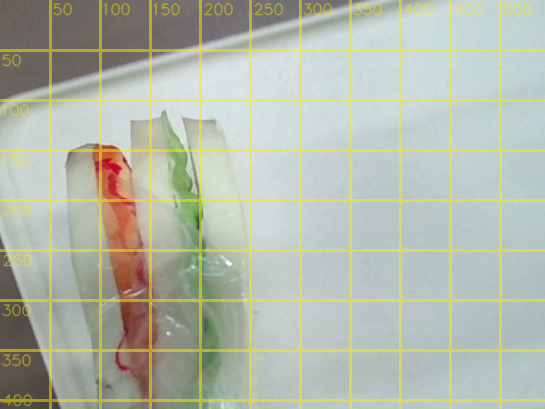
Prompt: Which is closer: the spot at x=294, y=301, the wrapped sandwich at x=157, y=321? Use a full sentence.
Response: Weighing the spot at x=294, y=301 against the wrapped sandwich at x=157, y=321 for camera distance, the nearer is the wrapped sandwich at x=157, y=321.

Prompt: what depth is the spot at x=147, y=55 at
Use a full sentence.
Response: From the look of it, the spot at x=147, y=55 is 27.8cm from the camera.

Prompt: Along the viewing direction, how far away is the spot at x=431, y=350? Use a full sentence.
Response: Along the camera's viewing axis, the spot at x=431, y=350 is 30.8cm out.

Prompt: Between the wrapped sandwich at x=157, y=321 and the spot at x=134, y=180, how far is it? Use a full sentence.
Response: The actual distance between the spot at x=134, y=180 and the wrapped sandwich at x=157, y=321 is close to 4.9cm.

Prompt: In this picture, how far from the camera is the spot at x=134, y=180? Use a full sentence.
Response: From where the picture was taken, the spot at x=134, y=180 is about 15.9cm away.

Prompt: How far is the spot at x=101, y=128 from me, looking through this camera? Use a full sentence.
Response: From the viewpoint of this photo, the spot at x=101, y=128 is 27.5cm away.

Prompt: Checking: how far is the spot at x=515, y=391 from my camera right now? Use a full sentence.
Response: In camera coordinates, the spot at x=515, y=391 has a depth of 31.6cm.

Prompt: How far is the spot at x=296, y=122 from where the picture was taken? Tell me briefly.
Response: From the lens, the spot at x=296, y=122 is about 28.7cm away.

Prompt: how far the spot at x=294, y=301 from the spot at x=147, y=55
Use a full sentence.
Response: As the crow flies, the spot at x=294, y=301 to the spot at x=147, y=55 is 15.8cm.

